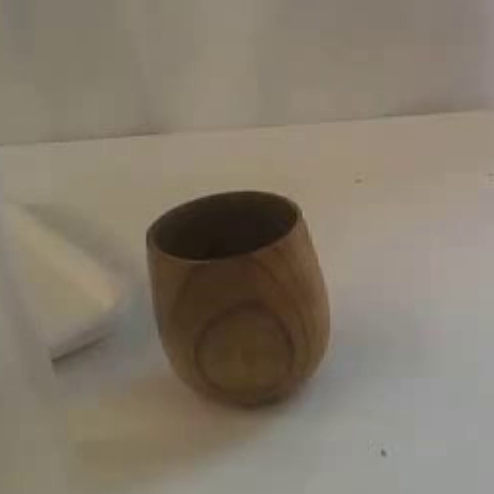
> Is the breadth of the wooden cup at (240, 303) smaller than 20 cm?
Yes.
